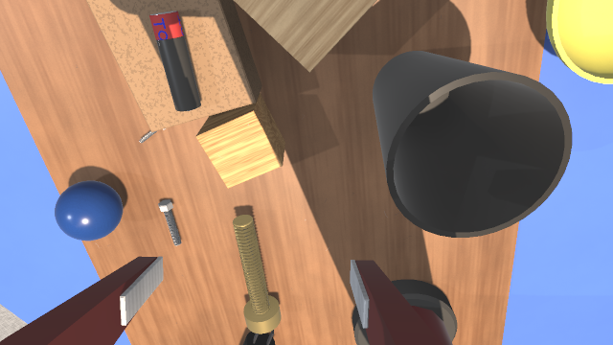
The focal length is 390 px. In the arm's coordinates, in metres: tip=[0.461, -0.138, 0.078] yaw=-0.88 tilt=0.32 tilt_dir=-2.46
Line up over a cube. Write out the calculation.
Cube: at (242, 143)
Spot straight below the gripper: (281, 117)
Gap right in the picture ~ -0.022 m
Gap up in the picture ~ -0.003 m
Picture right, in the arm's axes = (cos(yaw), sin(yaw)) = (cos(-0.88), sin(-0.88)) = (0.637, -0.771)
Picture up, in the arm's axes = (-sin(yaw), cos(yaw)) = (0.771, 0.637)
Move = gap right * picture right + gap up * picture up = -0.022 * (0.637, -0.771) + (-0.003) * (0.771, 0.637) = (-0.016, 0.015) m
Target = tip + move = (0.461, -0.138) + (-0.016, 0.015) = (0.445, -0.123) m
Length of the move = sqrt((-0.016)**2 + 0.015**2) = 0.022 m
Already lined up (within 0.02 m)? 0.022 >= 0.02, so no
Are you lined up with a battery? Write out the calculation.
Battery: at (175, 59)
Spot straight below the gripper: (281, 117)
Gap right in the picture ~ -0.052 m
Gap up in the picture ~ 0.048 m
Picture right, in the arm's axes = (cos(yaw), sin(yaw)) = (cos(-0.88), sin(-0.88)) = (0.637, -0.771)
Picture up, in the arm's axes = (-sin(yaw), cos(yaw)) = (0.771, 0.637)
Move = gap right * picture right + gap up * picture up = -0.052 * (0.637, -0.771) + 0.048 * (0.771, 0.637) = (0.004, 0.071) m
Target = tip + move = (0.461, -0.138) + (0.004, 0.071) = (0.465, -0.067) m
Length of the move = sqrt(0.004**2 + 0.071**2) = 0.071 m
Lined up (within 0.02 m)? 0.071 >= 0.02, so no
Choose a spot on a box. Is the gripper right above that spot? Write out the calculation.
Box: at (207, 51)
Spot straight below the gripper: (281, 117)
Gap right in the picture ~ -0.039 m
Gap up in the picture ~ 0.050 m
Picture right, in the arm's axes = (cos(yaw), sin(yaw)) = (cos(-0.88), sin(-0.88)) = (0.637, -0.771)
Picture up, in the arm's axes = (-sin(yaw), cos(yaw)) = (0.771, 0.637)
Move = gap right * picture right + gap up * picture up = -0.039 * (0.637, -0.771) + 0.050 * (0.771, 0.637) = (0.014, 0.062) m
Target = tip + move = (0.461, -0.138) + (0.014, 0.062) = (0.475, -0.076) m
Length of the move = sqrt(0.014**2 + 0.062**2) = 0.064 m
Lined up (within 0.02 m)? 0.064 >= 0.02, so no
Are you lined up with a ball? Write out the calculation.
Ball: at (88, 210)
Spot straight below the gripper: (281, 117)
Gap right in the picture ~ -0.128 m
Gap up in the picture ~ -0.054 m
Picture right, in the arm's axes = (cos(yaw), sin(yaw)) = (cos(-0.88), sin(-0.88)) = (0.637, -0.771)
Picture up, in the arm's axes = (-sin(yaw), cos(yaw)) = (0.771, 0.637)
Move = gap right * picture right + gap up * picture up = -0.128 * (0.637, -0.771) + (-0.054) * (0.771, 0.637) = (-0.123, 0.064) m
Target = tip + move = (0.461, -0.138) + (-0.123, 0.064) = (0.338, -0.074) m
Length of the move = sqrt((-0.123)**2 + 0.064**2) = 0.139 m
Lined up (within 0.02 m)? 0.139 >= 0.02, so no
